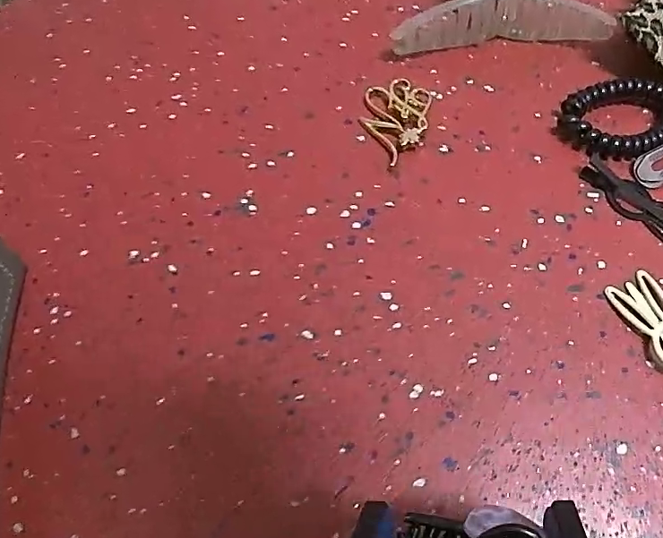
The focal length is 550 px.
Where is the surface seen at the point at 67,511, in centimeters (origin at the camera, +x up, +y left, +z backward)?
(-7.6, 9.7, -16.5)

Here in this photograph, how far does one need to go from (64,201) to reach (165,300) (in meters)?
0.080

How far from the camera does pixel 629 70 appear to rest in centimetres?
23.9

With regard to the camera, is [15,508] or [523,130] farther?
[523,130]

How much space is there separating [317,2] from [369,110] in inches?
3.66

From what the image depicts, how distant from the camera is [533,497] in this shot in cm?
15.1

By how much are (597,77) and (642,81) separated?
0.080ft

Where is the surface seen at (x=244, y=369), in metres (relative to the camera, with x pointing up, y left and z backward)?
(-0.032, 0.030, -0.181)

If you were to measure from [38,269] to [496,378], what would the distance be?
188 mm

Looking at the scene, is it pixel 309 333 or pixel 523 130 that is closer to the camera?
pixel 309 333

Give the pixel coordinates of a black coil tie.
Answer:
(617, 121)

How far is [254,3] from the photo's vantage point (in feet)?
0.926

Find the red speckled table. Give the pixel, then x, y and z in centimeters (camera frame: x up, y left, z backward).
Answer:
(250, 318), at (-1.6, 2.8, -19.0)

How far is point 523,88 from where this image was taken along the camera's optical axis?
23.3cm

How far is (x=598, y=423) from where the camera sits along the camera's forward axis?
0.159 meters

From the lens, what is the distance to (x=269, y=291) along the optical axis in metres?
0.194

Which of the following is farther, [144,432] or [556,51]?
[556,51]

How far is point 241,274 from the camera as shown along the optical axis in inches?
7.82

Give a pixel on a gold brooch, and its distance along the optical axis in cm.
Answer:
(398, 116), 22.4 cm

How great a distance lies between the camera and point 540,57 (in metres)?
0.244
